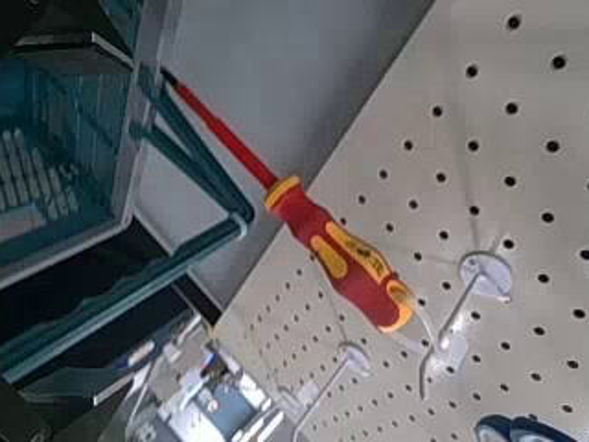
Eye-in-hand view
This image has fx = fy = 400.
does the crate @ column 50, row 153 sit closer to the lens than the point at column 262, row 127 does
No

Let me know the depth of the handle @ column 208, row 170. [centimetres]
Looks like 27.3 cm.

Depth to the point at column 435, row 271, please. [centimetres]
About 27.6 cm from the camera.

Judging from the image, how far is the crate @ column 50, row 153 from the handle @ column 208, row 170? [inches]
My estimate is 9.5 in.

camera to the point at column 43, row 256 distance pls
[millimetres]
Somewhere near 351 mm.

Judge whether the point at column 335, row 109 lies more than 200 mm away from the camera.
Yes

